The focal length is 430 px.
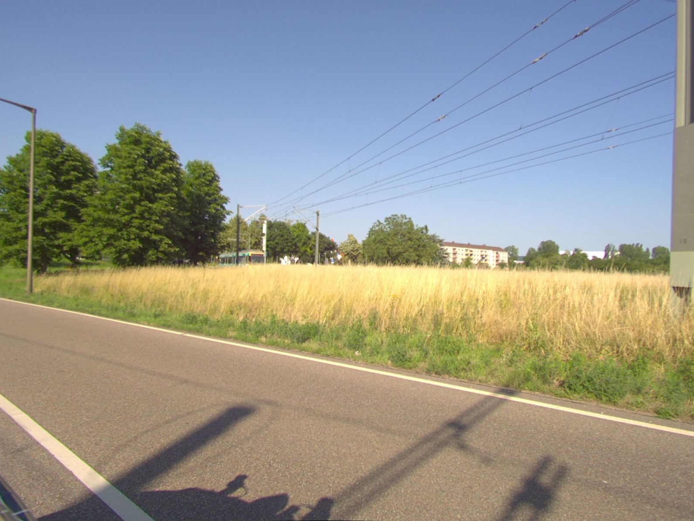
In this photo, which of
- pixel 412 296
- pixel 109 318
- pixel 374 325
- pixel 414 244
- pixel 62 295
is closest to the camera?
pixel 374 325

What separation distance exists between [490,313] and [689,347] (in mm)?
2701

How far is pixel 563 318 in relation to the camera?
6997 millimetres

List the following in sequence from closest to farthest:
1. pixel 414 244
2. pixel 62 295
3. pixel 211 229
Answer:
pixel 62 295, pixel 211 229, pixel 414 244

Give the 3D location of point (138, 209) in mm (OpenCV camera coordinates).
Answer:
(-13773, -3255, 27993)

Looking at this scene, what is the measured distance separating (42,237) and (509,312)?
33.6m

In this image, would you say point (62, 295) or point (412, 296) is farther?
point (62, 295)

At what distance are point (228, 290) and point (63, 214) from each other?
971 inches

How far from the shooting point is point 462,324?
7569 millimetres

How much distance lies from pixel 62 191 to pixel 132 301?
22341 mm

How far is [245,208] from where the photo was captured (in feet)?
145

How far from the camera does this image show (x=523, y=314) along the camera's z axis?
333 inches

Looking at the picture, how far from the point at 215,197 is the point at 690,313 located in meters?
34.8

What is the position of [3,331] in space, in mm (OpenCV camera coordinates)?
(-7816, 1565, 9507)

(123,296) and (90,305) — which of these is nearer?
(90,305)

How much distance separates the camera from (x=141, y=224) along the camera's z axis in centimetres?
2864

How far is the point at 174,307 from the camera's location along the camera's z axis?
12999 mm

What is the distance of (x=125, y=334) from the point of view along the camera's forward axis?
9.31 m

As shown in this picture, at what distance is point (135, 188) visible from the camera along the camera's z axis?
28.7m

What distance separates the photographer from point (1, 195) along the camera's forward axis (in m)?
29.4

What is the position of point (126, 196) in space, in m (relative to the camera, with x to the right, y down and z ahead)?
(-15.82, -4.46, 30.39)

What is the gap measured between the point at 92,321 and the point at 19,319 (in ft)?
7.87

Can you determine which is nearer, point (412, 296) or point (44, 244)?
point (412, 296)
